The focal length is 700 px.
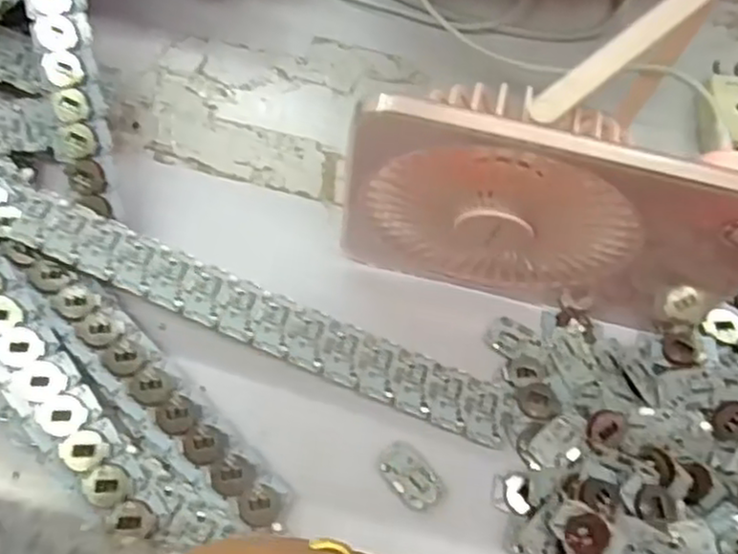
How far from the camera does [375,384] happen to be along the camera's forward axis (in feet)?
1.108

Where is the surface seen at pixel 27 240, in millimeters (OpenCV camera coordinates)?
(-163, -17, 331)

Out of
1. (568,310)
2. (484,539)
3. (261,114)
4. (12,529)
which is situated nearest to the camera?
(12,529)

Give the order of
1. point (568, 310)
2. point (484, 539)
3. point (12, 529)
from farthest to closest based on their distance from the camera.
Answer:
point (568, 310) > point (484, 539) > point (12, 529)

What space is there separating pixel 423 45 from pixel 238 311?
212mm

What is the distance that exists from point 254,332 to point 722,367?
0.733 ft

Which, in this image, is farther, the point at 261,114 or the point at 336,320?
the point at 261,114

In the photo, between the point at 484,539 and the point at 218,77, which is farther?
the point at 218,77

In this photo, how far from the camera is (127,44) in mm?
406

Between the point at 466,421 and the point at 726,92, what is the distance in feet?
0.816

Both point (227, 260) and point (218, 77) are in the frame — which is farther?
point (218, 77)

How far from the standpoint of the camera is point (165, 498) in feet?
1.011

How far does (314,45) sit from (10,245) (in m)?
0.207

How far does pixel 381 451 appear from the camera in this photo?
13.01 inches

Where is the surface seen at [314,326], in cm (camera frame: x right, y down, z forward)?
(-2.7, 2.4, 34.6)

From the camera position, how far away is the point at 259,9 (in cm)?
42.7

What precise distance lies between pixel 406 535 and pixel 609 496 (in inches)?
3.56

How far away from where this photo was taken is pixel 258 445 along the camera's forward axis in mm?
330

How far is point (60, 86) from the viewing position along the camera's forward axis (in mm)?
341

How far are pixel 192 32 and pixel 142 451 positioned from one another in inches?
9.84

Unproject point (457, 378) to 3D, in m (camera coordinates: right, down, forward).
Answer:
(0.043, 0.049, 0.345)

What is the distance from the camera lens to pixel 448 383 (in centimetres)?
34.4

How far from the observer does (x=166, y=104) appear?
0.399 m
